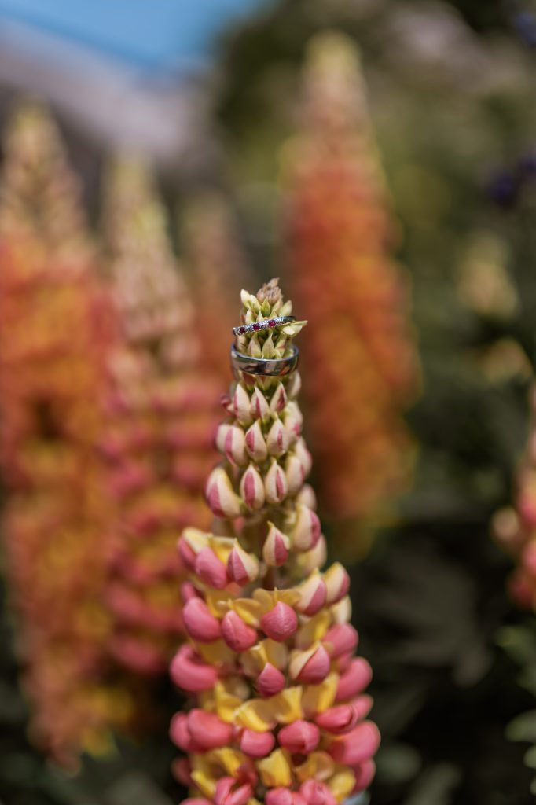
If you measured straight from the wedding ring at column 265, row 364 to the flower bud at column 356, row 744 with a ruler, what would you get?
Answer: about 127 mm
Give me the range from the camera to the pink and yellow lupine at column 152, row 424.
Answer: about 635 mm
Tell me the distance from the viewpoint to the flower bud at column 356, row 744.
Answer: about 458 mm
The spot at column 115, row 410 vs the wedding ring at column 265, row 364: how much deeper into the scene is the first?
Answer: about 204 mm
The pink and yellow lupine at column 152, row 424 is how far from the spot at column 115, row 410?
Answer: about 17 mm
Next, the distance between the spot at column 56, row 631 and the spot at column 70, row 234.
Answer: about 226 mm
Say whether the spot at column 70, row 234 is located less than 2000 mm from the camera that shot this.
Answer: yep
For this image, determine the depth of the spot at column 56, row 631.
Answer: about 738 mm
